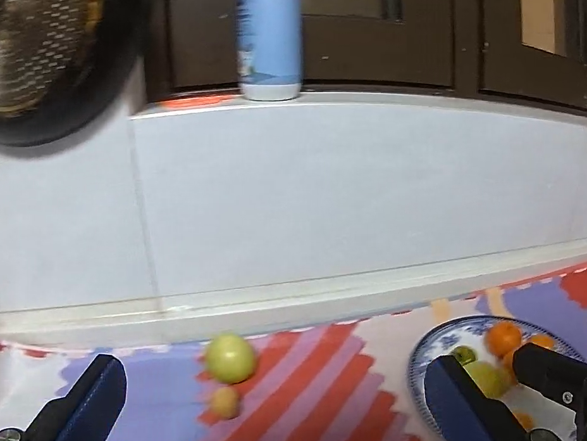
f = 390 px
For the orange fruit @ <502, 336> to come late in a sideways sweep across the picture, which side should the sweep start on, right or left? left
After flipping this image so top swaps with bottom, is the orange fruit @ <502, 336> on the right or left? right
